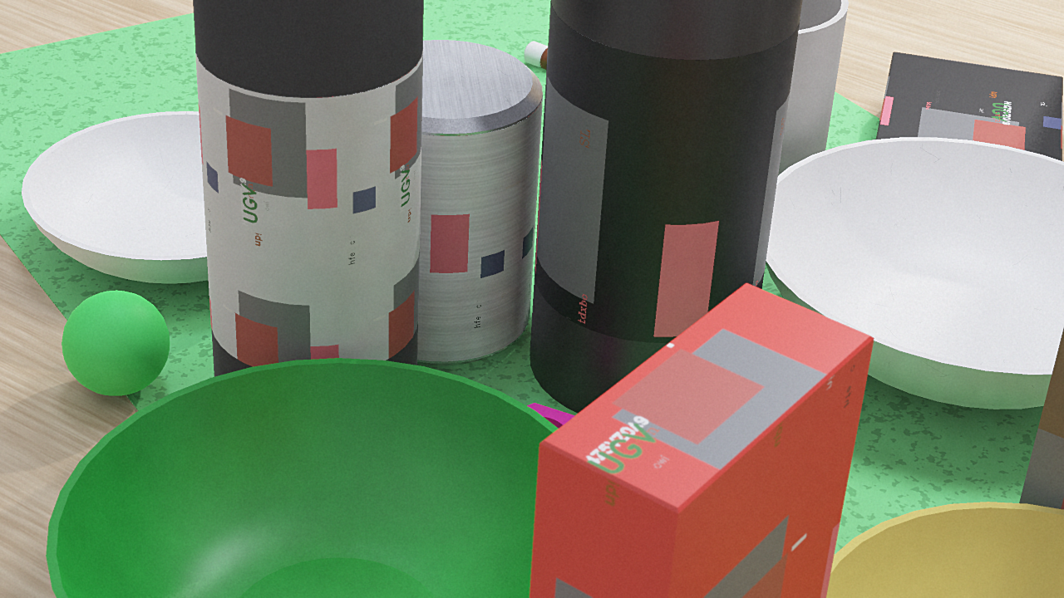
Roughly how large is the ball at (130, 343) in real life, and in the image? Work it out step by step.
Real size ≈ 3.9 cm
Edge pixels: (61, 343), (169, 343)
Size in the image = 169 − 61 = 108 px
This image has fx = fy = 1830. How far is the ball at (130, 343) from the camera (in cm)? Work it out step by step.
Distance from the camera = focal length × real size ÷ size in the image = 1830 × 3.9 ÷ 108 = 66.1 cm
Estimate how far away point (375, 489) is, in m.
0.633
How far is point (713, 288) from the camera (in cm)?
66.5
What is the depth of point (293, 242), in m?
0.614
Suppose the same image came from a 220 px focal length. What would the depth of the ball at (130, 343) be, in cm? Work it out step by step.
Distance from the camera = focal length × real size ÷ size in the image = 220 × 3.9 ÷ 108 = 7.9 cm
